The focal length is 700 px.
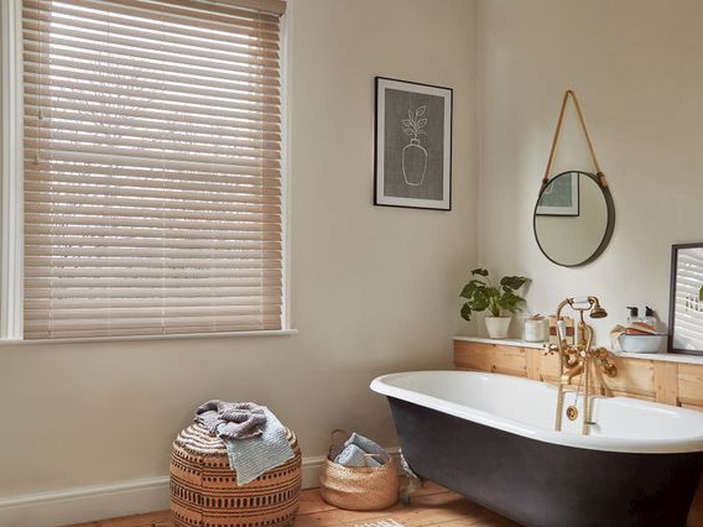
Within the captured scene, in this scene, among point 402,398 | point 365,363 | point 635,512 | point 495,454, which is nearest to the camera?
point 635,512

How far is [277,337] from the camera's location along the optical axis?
3.39 m

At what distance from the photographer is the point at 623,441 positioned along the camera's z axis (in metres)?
2.00

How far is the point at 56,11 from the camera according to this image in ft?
9.88

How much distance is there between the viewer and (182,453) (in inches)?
110

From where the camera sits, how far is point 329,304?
11.5 feet

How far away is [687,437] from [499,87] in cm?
229

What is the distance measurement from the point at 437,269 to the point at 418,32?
1290mm

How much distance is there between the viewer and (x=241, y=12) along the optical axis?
3369 millimetres

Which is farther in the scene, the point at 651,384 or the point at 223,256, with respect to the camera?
the point at 223,256

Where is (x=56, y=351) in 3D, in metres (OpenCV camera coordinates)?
(-1.24, 0.37, 2.95)

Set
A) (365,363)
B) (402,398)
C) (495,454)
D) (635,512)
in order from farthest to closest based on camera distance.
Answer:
(365,363)
(402,398)
(495,454)
(635,512)

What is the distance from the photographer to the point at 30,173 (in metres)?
2.94

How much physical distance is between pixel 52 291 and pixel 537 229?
89.0 inches

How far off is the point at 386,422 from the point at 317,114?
1.64 meters

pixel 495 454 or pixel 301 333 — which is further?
pixel 301 333

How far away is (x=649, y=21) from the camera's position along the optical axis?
113 inches

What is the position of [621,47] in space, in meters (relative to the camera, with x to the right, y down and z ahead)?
(1.18, -0.94, 3.01)

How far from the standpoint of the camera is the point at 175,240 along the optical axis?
3193mm

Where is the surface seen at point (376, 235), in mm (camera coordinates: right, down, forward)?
(133, -146, 3637)

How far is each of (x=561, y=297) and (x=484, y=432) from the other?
1.05 m

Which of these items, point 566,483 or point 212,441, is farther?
point 212,441

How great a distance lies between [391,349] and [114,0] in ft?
6.98
